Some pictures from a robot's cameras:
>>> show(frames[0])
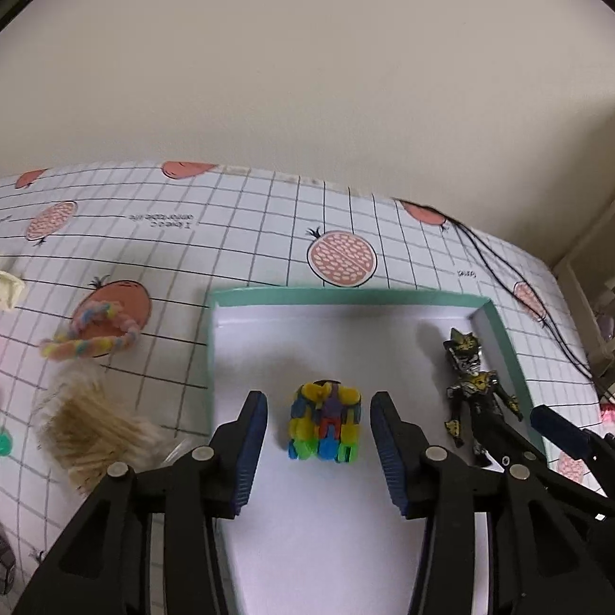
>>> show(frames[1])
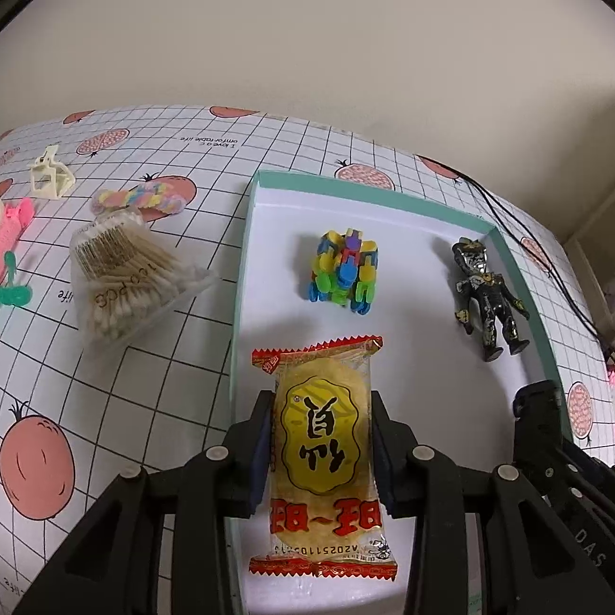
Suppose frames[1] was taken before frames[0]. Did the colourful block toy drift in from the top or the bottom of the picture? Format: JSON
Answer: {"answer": "the top"}
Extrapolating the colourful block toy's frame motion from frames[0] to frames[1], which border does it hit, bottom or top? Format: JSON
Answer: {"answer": "top"}
